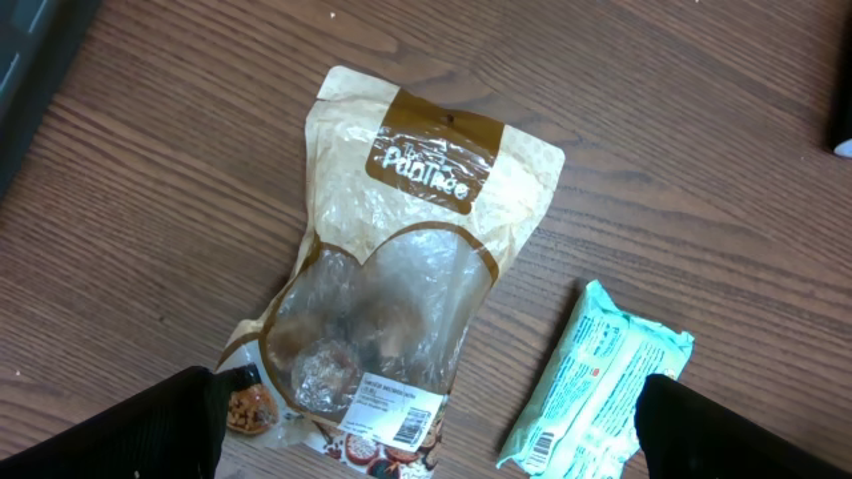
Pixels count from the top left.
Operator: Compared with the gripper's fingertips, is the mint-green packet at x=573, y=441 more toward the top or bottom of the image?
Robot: The mint-green packet at x=573, y=441 is closer to the bottom edge than the gripper's fingertips.
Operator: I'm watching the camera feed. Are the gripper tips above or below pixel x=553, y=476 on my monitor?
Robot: The gripper tips appear above pixel x=553, y=476 in the photo.
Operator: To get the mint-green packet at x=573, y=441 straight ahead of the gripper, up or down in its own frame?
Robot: To aim directly at the mint-green packet at x=573, y=441, the end effector must shift, in its own frame, down.
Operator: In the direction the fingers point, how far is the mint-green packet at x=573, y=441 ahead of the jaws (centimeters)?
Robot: Moving straight along its axis, the tool tip reaches the level of the mint-green packet at x=573, y=441 after 11.1 centimeters.
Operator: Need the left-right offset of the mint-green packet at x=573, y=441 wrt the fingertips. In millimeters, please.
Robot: Measured sideways from the fingers, the position of the mint-green packet at x=573, y=441 is 89 millimeters to the right.
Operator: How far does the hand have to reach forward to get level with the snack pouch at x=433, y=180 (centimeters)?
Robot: Counting only the direction the gripper points, the snack pouch at x=433, y=180 is ahead of the jaw tips by 17.1 centimeters.
